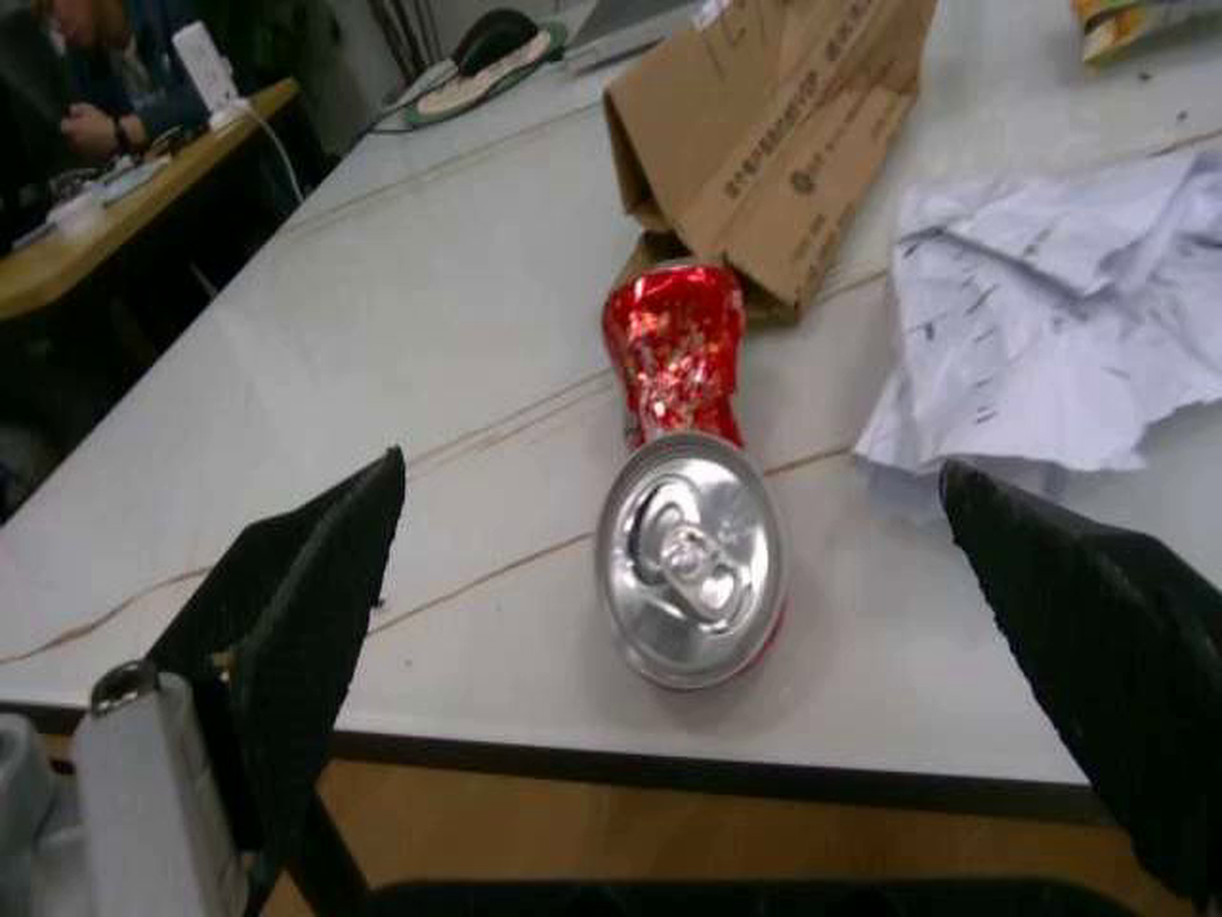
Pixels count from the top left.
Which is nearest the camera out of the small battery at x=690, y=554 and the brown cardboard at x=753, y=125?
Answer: The small battery.
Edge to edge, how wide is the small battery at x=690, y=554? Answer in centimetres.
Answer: 5.3 cm.
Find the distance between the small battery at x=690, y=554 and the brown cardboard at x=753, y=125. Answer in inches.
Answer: 8.2 in.
